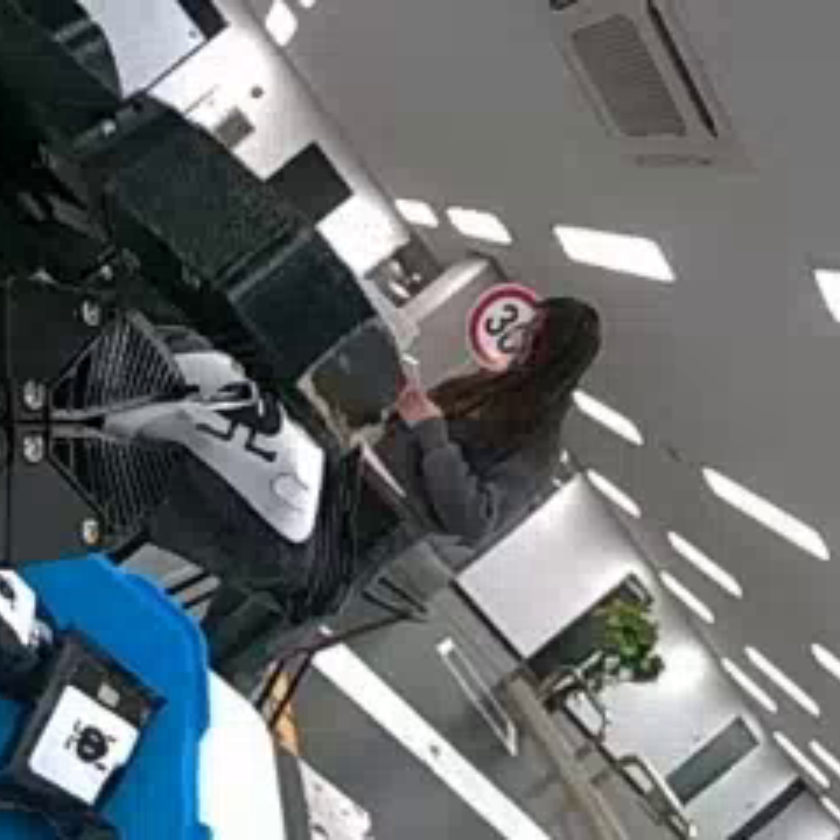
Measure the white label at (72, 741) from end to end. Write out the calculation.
True size: about 4.9 cm
Edges: (48, 727), (118, 767)
Apparent size = sqrt((118 - 48)^2 + (767 - 727)^2) = 81 px
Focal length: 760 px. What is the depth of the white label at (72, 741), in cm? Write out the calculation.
Distance from the camera = focal length * true size / apparent size = 760 * 4.9 / 81 = 46.0 cm
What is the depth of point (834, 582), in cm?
492.0
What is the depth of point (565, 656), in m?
7.953
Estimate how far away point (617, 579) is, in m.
8.029
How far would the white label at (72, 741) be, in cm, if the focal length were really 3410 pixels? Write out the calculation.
Distance from the camera = focal length * true size / apparent size = 3410 * 4.9 / 81 = 206.3 cm
